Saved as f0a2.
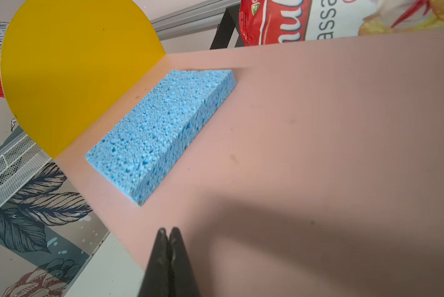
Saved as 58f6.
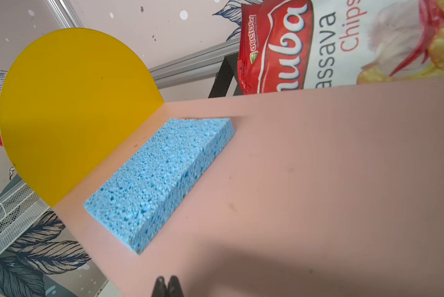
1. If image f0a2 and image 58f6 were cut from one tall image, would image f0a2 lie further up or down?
down
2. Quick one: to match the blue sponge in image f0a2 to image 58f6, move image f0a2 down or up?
down
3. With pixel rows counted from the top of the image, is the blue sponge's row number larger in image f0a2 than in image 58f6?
no
